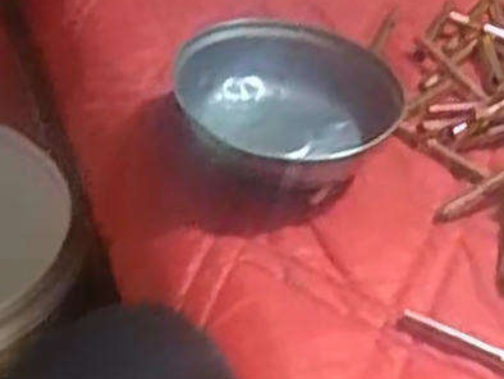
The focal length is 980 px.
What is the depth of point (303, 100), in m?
0.583
